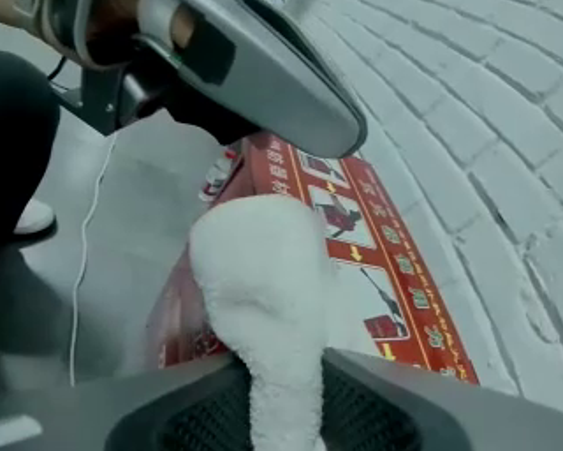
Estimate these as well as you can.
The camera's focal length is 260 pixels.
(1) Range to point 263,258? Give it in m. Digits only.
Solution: 0.097
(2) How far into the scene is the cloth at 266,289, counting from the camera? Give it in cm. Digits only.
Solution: 9.4
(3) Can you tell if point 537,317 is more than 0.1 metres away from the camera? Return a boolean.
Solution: true
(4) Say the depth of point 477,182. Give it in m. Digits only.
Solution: 0.278
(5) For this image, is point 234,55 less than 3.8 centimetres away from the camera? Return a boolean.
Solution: false
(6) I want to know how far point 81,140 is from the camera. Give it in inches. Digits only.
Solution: 31.7
